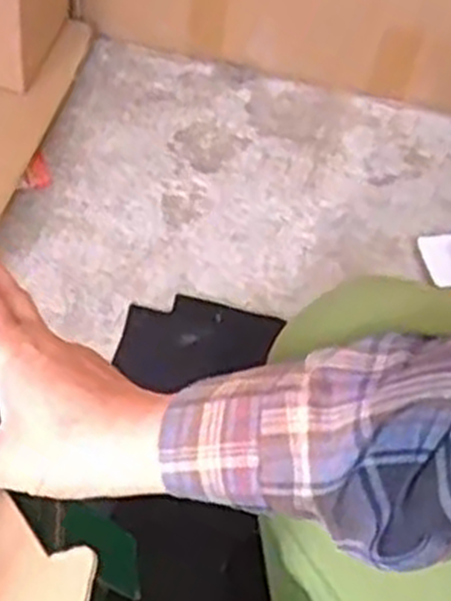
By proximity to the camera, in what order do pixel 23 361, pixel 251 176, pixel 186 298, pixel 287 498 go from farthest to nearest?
1. pixel 251 176
2. pixel 186 298
3. pixel 23 361
4. pixel 287 498

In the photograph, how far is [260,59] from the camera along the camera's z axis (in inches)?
47.89

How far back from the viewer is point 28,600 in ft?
1.20

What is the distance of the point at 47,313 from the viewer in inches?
38.08

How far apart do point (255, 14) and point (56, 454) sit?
2.865 ft

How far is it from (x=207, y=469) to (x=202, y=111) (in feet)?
2.66

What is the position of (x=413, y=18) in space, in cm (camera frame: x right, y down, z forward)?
(21.2, -32.0, 113.1)

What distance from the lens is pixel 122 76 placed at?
45.40 inches

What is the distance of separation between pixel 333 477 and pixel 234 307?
2.038ft

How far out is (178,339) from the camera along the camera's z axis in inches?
37.66

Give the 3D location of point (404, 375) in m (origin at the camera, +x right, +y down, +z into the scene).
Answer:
(0.065, 0.028, 0.353)

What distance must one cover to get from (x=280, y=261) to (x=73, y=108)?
31.7 centimetres

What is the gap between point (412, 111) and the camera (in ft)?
3.83

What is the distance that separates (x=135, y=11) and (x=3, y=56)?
0.670ft

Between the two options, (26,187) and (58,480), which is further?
(26,187)

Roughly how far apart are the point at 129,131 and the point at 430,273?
0.38 m

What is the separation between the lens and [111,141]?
108.8 centimetres

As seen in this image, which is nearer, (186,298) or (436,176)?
(186,298)

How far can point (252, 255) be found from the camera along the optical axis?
3.365ft

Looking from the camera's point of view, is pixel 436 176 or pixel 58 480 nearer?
pixel 58 480

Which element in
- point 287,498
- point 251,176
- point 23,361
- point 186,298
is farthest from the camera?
point 251,176

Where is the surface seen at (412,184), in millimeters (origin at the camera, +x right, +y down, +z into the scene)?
(206, -128, 1091)

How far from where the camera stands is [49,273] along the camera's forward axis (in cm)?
98.7
